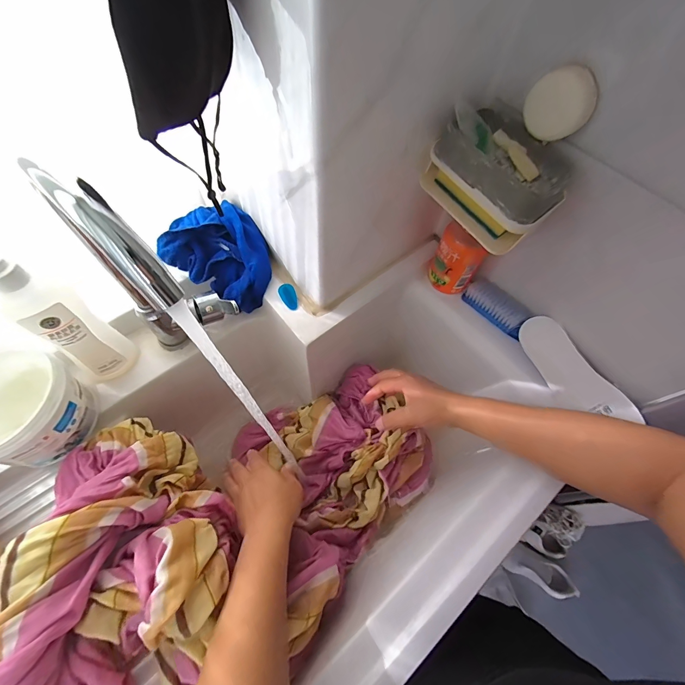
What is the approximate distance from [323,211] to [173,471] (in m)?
0.34

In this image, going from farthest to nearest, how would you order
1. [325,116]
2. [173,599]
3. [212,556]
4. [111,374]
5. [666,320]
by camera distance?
[111,374] → [666,320] → [212,556] → [173,599] → [325,116]

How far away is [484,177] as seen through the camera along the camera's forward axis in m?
0.32

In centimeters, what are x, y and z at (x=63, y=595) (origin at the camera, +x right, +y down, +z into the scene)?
(-22.5, 20.4, 27.5)

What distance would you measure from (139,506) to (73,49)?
465 mm

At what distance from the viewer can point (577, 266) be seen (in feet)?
1.36

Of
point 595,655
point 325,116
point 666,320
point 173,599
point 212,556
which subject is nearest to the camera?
point 325,116

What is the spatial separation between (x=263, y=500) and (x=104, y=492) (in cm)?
15.4

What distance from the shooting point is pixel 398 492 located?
52.7cm

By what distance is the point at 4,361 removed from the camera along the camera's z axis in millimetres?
389

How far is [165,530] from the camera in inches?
12.72

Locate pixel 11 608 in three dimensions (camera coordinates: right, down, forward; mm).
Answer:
(-247, 198, 253)

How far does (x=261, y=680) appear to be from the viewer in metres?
0.25

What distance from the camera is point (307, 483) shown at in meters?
0.53

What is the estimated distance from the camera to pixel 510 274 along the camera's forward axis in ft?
1.59

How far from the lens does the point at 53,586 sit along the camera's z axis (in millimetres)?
270

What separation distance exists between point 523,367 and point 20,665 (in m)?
0.56

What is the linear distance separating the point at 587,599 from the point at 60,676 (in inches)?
53.42

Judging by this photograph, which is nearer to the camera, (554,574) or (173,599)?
(173,599)

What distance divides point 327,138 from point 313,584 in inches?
16.93

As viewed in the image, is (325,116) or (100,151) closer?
(325,116)

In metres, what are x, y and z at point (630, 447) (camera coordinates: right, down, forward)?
(0.253, 0.092, 0.299)

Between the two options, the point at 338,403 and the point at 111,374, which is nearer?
the point at 111,374
